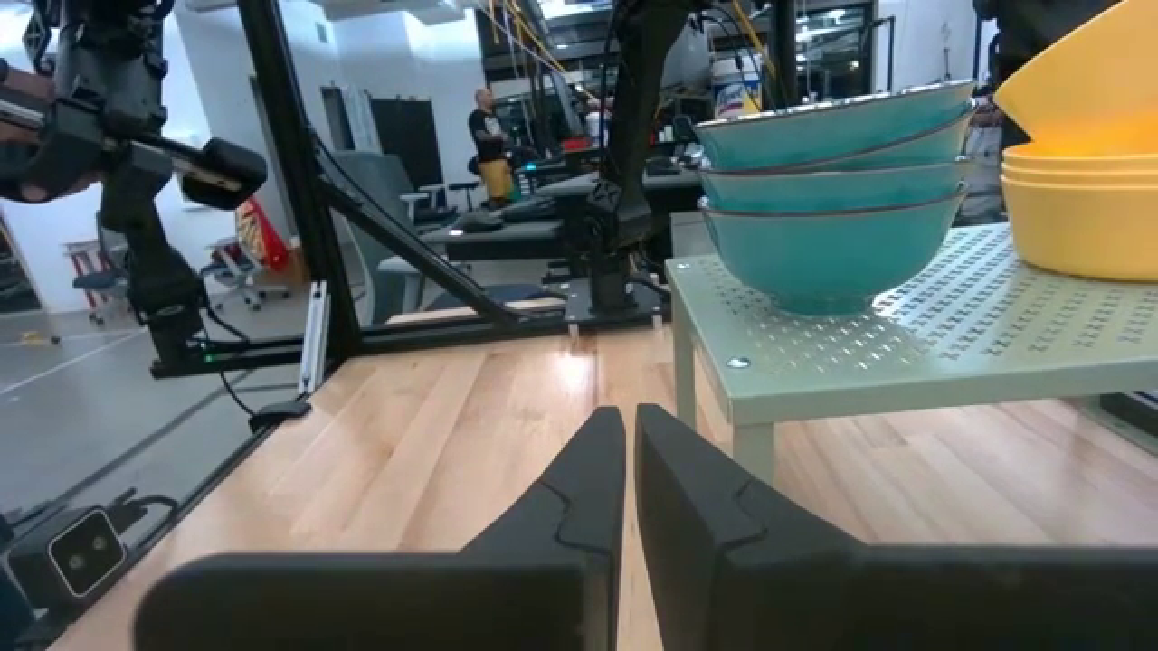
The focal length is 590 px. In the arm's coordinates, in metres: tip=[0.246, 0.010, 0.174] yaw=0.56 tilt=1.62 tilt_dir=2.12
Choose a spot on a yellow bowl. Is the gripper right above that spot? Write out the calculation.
Yellow bowl: pixel (1082, 226)
Where the gripper would land: below the picture
Offset right in the picture: about 0.225 m
Offset up in the picture: about 0.173 m
Picture right, in the arm's axes = (cos(yaw), sin(yaw)) = (cos(0.56), sin(0.56)) = (0.847, 0.531)
Picture up, in the arm's axes = (-sin(yaw), cos(yaw)) = (-0.531, 0.847)
Move = offset right * picture right + offset up * picture up = 0.225 * (0.847, 0.531) + 0.173 * (-0.531, 0.847) = (0.099, 0.266) m
Target = tip + move = (0.246, 0.010) + (0.099, 0.266) = (0.345, 0.276) m
Length of the move = sqrt(0.099^2 + 0.266^2) = 0.284 m
Lined up (within 0.02 m)? 0.284 >= 0.02, so no
